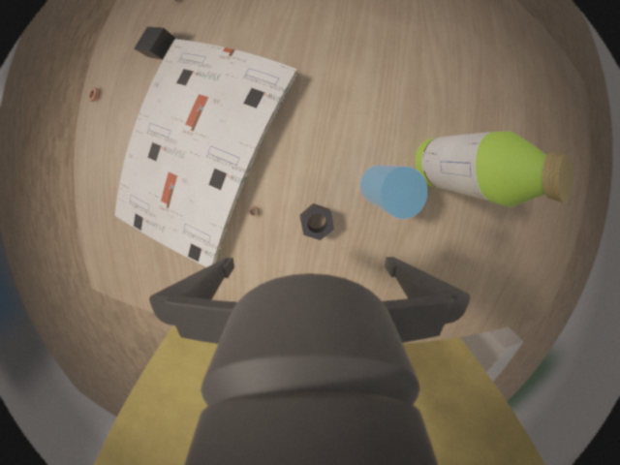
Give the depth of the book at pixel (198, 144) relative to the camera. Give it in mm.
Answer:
189
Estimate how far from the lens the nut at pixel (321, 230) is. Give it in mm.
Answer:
228
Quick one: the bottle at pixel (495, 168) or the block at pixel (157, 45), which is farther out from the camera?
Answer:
block
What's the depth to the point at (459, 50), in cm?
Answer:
16.9
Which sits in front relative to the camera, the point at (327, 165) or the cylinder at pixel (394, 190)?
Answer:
cylinder at pixel (394, 190)
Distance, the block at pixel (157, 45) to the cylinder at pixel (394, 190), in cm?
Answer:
30.4
